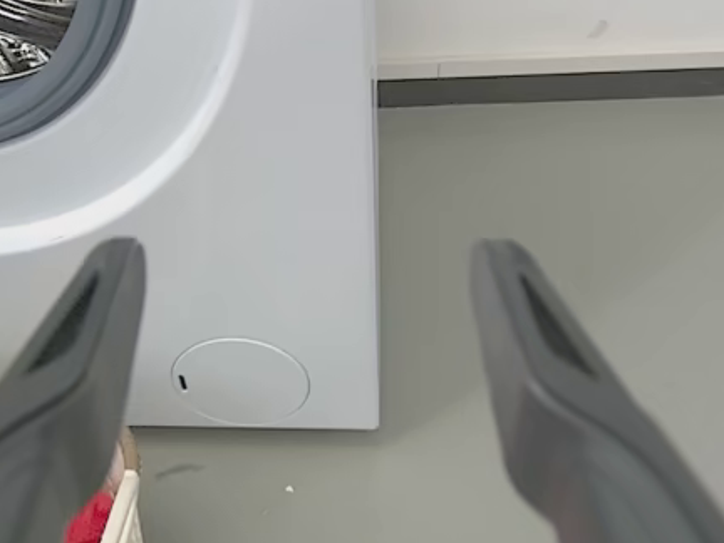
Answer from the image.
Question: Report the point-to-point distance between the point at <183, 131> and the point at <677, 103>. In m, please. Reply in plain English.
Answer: Roughly 0.839 m.

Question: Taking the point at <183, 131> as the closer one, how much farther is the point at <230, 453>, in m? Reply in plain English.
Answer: It's 0.209 m deeper.

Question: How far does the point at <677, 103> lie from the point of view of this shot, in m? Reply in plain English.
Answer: Looks like 1.153 m.

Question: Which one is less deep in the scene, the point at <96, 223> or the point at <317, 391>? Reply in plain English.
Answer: Going with the point at <96, 223>.

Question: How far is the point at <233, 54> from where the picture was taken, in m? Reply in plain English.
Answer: I'd estimate 0.487 m.

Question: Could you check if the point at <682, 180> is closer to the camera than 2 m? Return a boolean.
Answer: true

